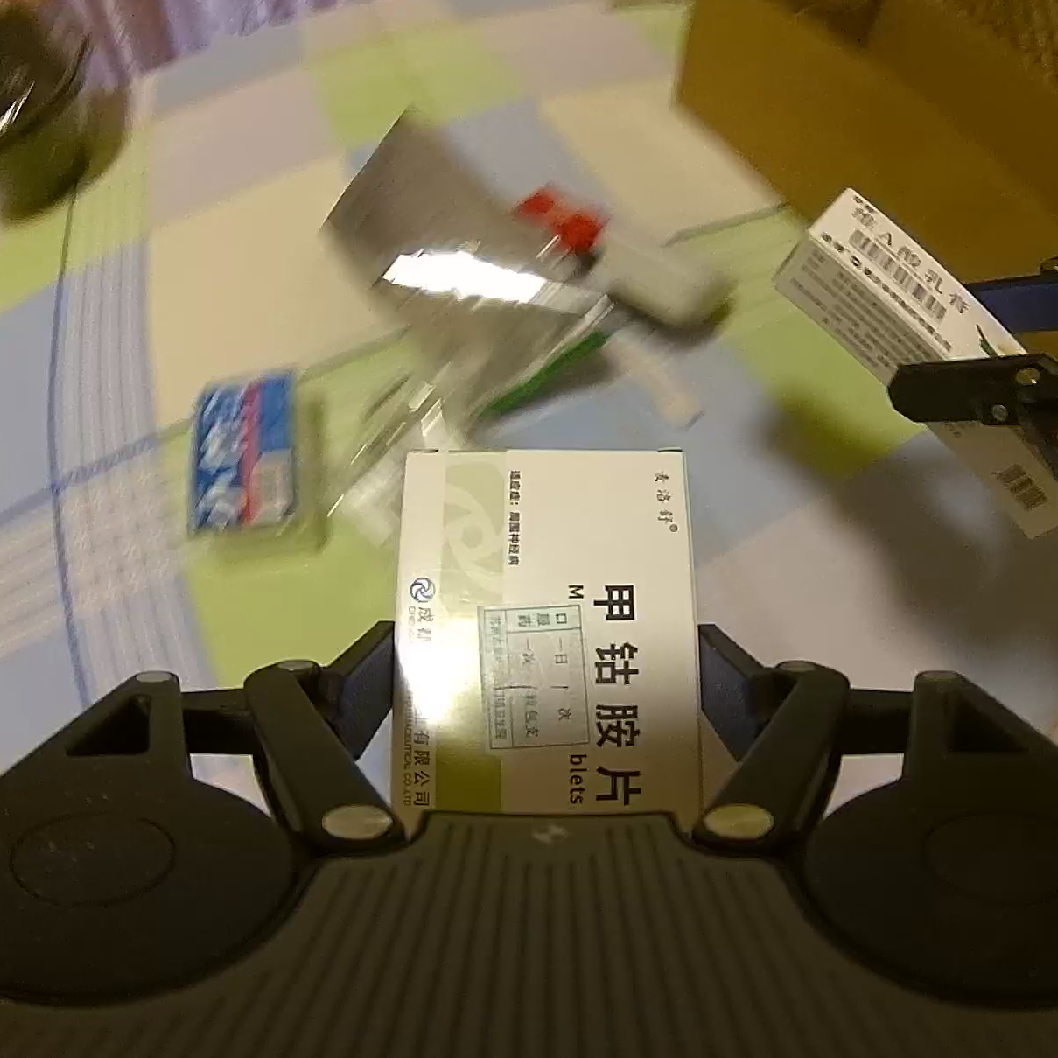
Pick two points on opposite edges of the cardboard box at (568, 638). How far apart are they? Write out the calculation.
Real span ≈ 6.5 cm
Endpoints: (397, 639), (696, 638)
Span in the image = √((696 − 397)² + (639 − 638)²) = 299 px
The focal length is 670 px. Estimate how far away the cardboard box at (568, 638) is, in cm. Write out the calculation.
Depth = focal length × real span / span in the image = 670 × 6.5 / 299 = 14.6 cm
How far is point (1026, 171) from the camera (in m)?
0.362
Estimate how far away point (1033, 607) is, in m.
0.266
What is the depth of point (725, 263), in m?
0.362
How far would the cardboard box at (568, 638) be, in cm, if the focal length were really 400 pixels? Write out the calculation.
Depth = focal length × real span / span in the image = 400 × 6.5 / 299 = 8.7 cm
